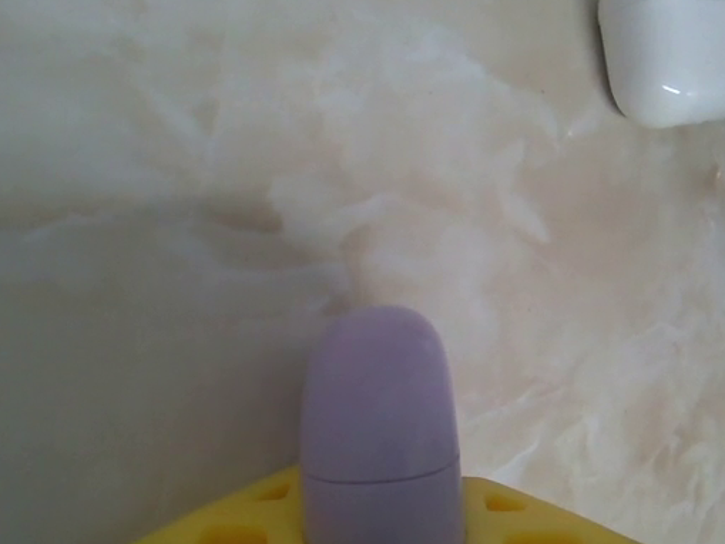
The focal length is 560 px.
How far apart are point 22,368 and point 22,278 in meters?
0.013

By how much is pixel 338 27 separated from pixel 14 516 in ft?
0.324

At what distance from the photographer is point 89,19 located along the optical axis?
89 millimetres

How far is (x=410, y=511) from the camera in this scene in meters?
0.062

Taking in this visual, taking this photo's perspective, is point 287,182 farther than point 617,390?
No

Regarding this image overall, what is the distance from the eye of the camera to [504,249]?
13.0 cm

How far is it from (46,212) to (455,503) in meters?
0.071

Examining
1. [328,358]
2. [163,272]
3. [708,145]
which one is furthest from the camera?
[708,145]

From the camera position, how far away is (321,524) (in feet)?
0.209

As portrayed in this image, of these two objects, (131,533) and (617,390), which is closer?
(131,533)

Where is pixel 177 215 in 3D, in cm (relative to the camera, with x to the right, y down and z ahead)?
(-3.0, -0.9, 9.4)

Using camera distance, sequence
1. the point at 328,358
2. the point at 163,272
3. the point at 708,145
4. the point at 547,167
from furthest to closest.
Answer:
the point at 708,145
the point at 547,167
the point at 163,272
the point at 328,358

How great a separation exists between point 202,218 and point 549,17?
103 millimetres

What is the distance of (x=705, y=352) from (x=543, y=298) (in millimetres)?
76

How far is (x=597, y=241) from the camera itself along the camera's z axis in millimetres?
147

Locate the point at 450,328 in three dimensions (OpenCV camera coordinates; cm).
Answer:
(1.9, 1.2, 12.1)

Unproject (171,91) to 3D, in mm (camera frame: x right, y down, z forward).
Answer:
(-31, -30, 95)

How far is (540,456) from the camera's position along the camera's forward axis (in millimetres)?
132

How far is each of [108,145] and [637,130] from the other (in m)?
0.138

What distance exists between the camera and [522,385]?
5.12 inches

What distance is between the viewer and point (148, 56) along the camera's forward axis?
0.093m

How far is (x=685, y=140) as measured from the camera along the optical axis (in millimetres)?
171
